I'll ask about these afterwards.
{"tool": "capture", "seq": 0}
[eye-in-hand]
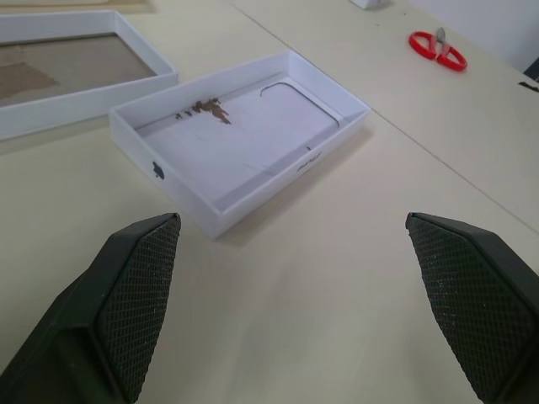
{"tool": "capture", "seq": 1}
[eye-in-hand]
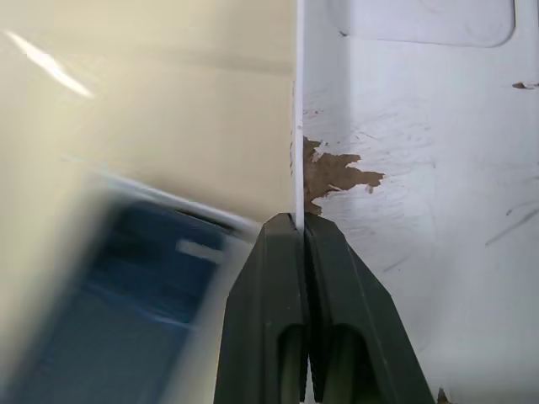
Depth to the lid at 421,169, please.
123 mm
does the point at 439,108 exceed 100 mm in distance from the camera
yes
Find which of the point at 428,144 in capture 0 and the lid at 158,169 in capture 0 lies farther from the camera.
the point at 428,144 in capture 0
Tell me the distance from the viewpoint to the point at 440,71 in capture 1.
137 mm
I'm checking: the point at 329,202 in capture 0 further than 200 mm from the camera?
yes
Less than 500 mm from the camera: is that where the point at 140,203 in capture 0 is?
yes
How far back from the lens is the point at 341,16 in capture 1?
133 mm
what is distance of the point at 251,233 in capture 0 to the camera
232 mm
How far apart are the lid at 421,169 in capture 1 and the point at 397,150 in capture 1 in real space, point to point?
12 mm
